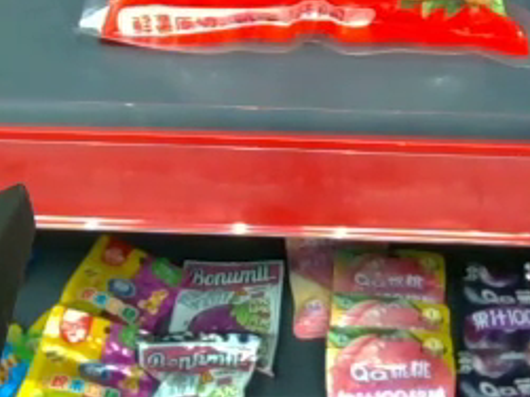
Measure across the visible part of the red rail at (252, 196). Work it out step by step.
True size ≈ 3.7 cm
Edges: (251, 233), (255, 135)
Size in the image = sqrt((255 - 251)^2 + (233 - 135)^2) = 98 px
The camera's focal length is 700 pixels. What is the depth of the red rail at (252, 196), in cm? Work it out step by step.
Distance = focal length * true size / size in the image = 700 * 3.7 / 98 = 26.4 cm
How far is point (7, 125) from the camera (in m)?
0.27
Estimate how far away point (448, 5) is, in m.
0.28
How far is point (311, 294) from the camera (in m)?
0.70
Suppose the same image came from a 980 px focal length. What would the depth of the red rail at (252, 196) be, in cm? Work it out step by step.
Distance = focal length * true size / size in the image = 980 * 3.7 / 98 = 37.0 cm
